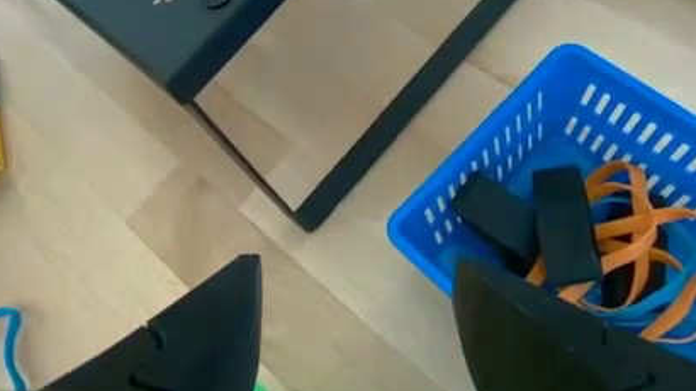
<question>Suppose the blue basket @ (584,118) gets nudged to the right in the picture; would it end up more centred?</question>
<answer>no</answer>
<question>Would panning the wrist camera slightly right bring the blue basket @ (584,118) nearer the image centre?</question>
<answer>yes</answer>
